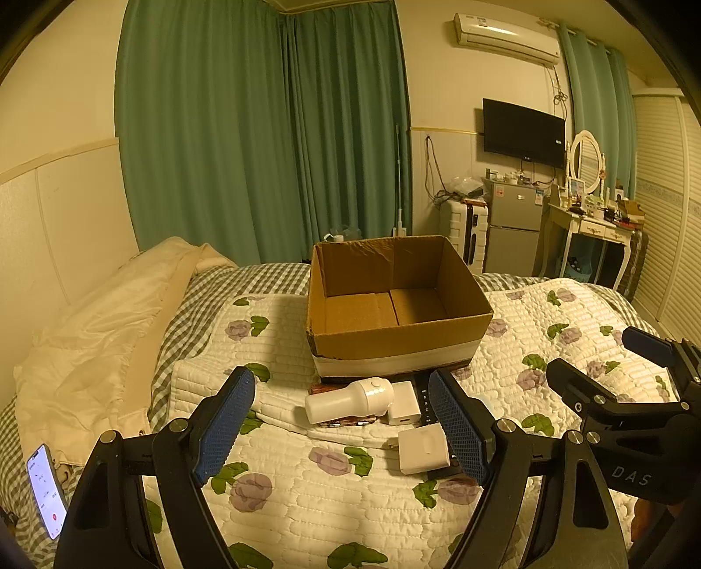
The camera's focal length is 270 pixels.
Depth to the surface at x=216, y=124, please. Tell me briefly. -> 1014 millimeters, roughly.
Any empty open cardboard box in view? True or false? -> True.
